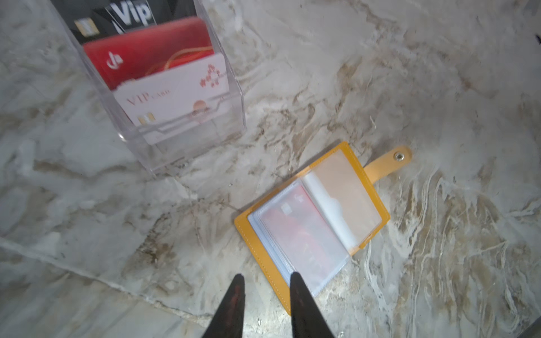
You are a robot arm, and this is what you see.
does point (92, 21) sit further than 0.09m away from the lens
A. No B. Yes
B
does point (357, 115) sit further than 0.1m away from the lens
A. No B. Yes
B
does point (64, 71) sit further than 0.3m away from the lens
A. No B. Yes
A
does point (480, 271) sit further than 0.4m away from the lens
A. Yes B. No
B
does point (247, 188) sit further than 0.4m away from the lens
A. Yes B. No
B
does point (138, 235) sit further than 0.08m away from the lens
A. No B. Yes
B
